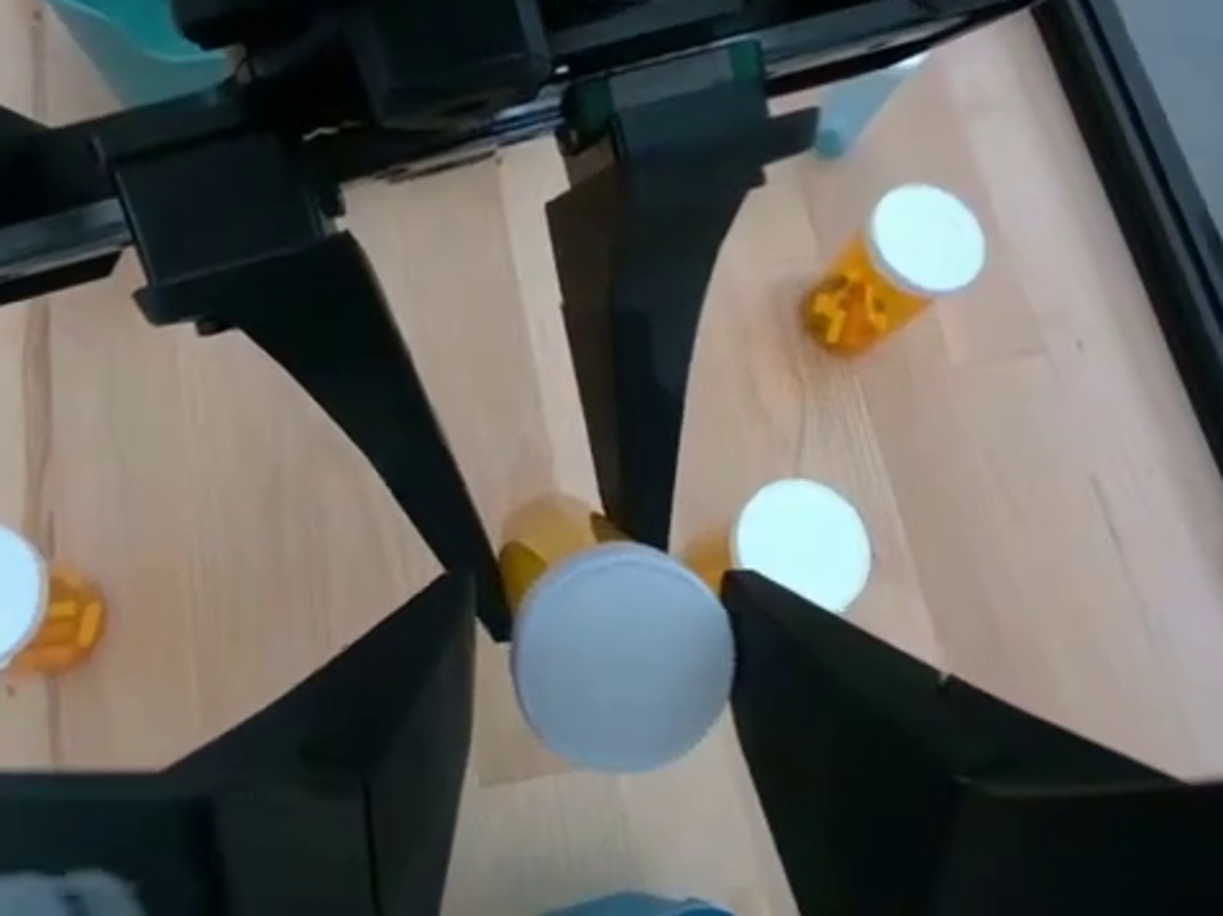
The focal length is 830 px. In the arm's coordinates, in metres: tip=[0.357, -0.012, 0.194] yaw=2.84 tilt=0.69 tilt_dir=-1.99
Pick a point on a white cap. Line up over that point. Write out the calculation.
White cap: pixel (623, 635)
Going straight down, the gripper lands at: (596, 600)
Error right in the image ≈ 0.001 m
Error up in the image ≈ -0.006 m
Image right, in the arm's axes = (cos(yaw), sin(yaw)) = (cos(2.84), sin(2.84)) = (-0.955, 0.297)
Image up, in the arm's axes = (-sin(yaw), cos(yaw)) = (-0.297, -0.955)
Move = error right * image right + error up * image up = 0.001 * (-0.955, 0.297) + (-0.006) * (-0.297, -0.955) = (0.001, 0.006) m
Target = tip + move = (0.357, -0.012) + (0.001, 0.006) = (0.358, -0.006) m
Length of the move = sqrt(0.001^2 + 0.006^2) = 0.006 m
Already lined up (within 0.02 m)? 0.006 < 0.02, so yes
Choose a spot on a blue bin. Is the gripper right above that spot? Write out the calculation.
Blue bin: pixel (149, 62)
Going straight down, the gripper lands at: (596, 600)
Error right in the image ≈ -0.131 m
Error up in the image ≈ 0.214 m
Image right, in the arm's axes = (cos(yaw), sin(yaw)) = (cos(2.84), sin(2.84)) = (-0.955, 0.297)
Image up, in the arm's axes = (-sin(yaw), cos(yaw)) = (-0.297, -0.955)
Move = error right * image right + error up * image up = -0.131 * (-0.955, 0.297) + 0.214 * (-0.297, -0.955) = (0.062, -0.243) m
Target = tip + move = (0.357, -0.012) + (0.062, -0.243) = (0.419, -0.255) m
Length of the move = sqrt(0.062^2 + (-0.243)^2) = 0.251 m
Lined up (within 0.02 m)? 0.251 >= 0.02, so no
